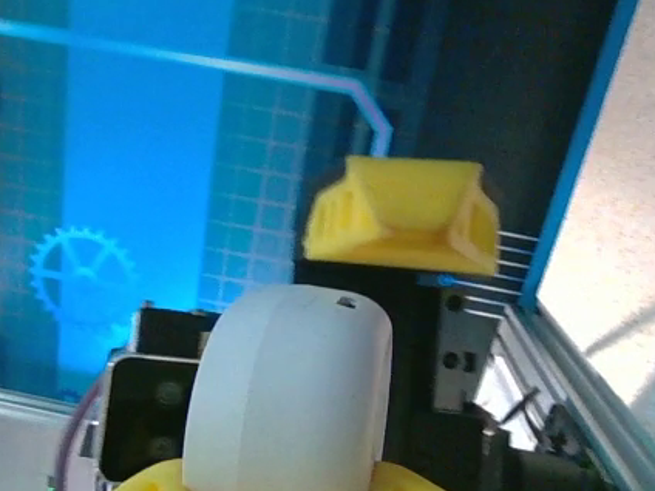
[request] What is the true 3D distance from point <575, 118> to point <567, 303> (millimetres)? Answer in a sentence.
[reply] It comes to 232 mm.
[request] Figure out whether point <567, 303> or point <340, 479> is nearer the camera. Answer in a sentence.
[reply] Point <340, 479> is nearer.
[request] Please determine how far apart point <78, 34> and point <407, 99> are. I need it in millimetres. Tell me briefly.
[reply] Estimated: 397 mm.
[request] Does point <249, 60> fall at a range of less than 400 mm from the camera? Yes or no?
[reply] no
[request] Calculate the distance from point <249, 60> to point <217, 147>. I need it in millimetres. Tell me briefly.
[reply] About 109 mm apart.
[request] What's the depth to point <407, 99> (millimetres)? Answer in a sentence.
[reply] It's about 725 mm away.
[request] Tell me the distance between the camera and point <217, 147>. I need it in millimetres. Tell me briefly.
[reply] 745 mm or so.
